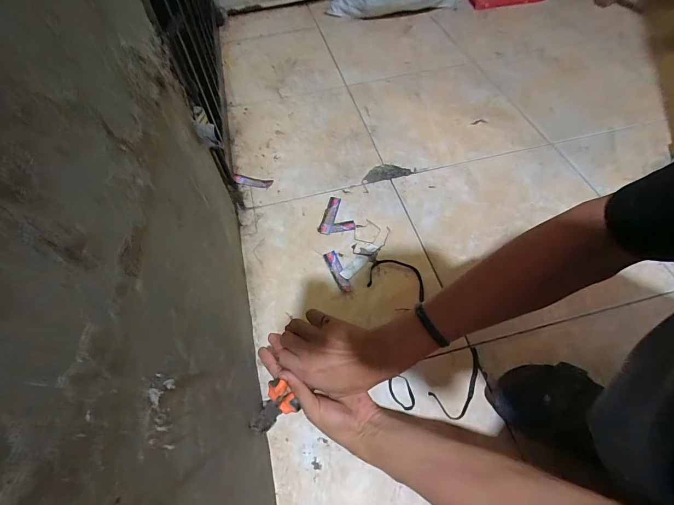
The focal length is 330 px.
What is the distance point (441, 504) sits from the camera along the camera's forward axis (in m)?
0.322

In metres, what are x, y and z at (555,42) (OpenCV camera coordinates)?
(0.699, -0.673, 1.072)

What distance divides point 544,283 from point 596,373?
27.5 centimetres

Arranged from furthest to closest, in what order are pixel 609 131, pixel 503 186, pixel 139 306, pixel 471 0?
pixel 471 0 → pixel 609 131 → pixel 503 186 → pixel 139 306

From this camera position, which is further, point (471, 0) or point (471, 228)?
point (471, 0)

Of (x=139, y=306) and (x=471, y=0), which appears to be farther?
(x=471, y=0)

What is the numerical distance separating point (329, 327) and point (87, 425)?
0.291 m

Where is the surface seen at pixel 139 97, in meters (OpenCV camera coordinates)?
(-0.174, -0.137, 0.295)

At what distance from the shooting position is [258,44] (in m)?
1.144

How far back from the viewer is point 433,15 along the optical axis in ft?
4.118

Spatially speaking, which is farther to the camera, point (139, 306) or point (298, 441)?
point (298, 441)

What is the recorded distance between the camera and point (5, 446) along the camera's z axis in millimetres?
120

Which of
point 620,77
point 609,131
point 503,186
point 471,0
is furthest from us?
point 471,0

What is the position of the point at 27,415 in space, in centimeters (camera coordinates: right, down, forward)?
(-12.2, 6.4, 13.2)

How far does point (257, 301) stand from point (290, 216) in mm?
203

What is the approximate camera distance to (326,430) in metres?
0.412

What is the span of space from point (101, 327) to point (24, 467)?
0.075m

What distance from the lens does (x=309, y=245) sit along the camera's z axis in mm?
671

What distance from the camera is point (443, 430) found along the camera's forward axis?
1.600ft

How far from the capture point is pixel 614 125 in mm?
837

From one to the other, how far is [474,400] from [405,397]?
0.102 m

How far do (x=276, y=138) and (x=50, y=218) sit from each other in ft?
2.442

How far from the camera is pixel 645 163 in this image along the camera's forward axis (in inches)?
28.70
